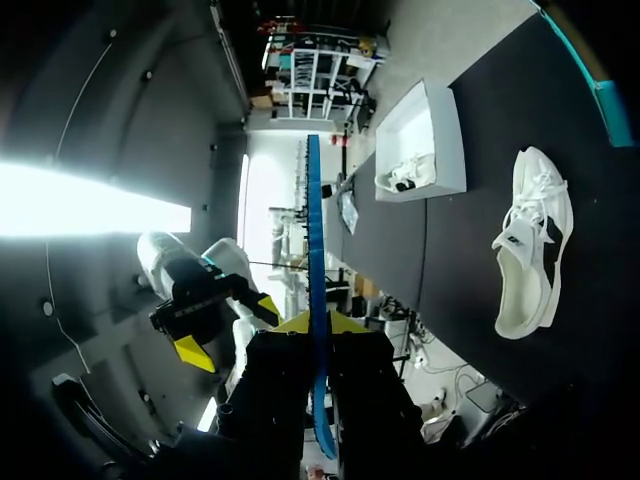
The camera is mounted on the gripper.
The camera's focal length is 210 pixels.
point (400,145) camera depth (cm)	72.3
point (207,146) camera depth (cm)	384.6
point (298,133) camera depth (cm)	458.9
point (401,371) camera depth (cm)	180.5
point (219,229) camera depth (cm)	448.3
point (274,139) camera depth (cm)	456.9
